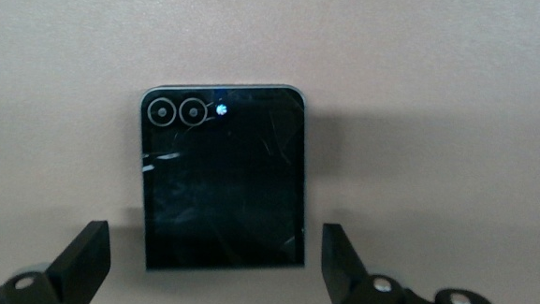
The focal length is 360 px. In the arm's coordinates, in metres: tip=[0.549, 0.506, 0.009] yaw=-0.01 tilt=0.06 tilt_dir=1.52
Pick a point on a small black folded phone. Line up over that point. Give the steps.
Small black folded phone: pixel (222, 183)
Spot straight below the gripper: (219, 232)
Gap right in the image ≈ 0.002 m
Gap up in the image ≈ 0.023 m
Image right, in the arm's axes = (cos(yaw), sin(yaw)) = (cos(-0.01), sin(-0.01)) = (1.000, -0.010)
Image up, in the arm's axes = (-sin(yaw), cos(yaw)) = (0.010, 1.000)
Move = gap right * image right + gap up * image up = 0.002 * (1.000, -0.010) + 0.023 * (0.010, 1.000) = (0.002, 0.023) m
New position = tip + move = (0.549, 0.506) + (0.002, 0.023) = (0.551, 0.529) m
Length of the move = sqrt(0.002^2 + 0.023^2) = 0.023 m
Lined up before the move (within 0.02 m)? 0.023 >= 0.02, so no
